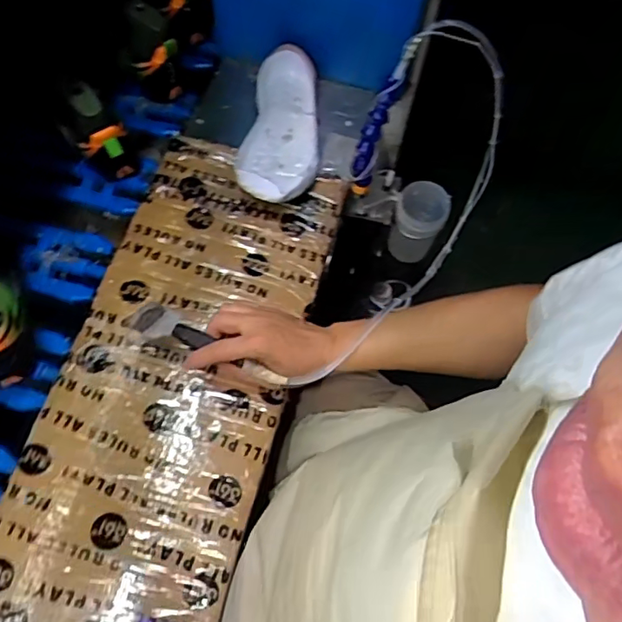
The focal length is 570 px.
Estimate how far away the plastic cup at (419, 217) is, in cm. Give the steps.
Opposite edges: (428, 181), (408, 263)
Real size ≈ 12.7 cm
Apparent size = √((428 − 408)² + (263 − 181)²) = 84 px
Distance from the camera = focal length × real size / apparent size = 570 × 12.7 / 84 = 86.2 cm
